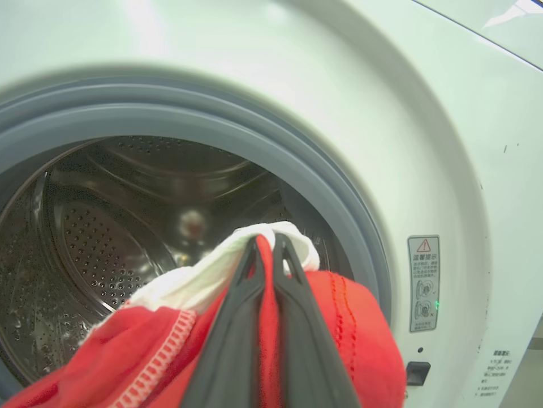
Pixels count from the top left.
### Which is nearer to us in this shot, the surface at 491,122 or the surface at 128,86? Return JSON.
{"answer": "surface at 128,86"}

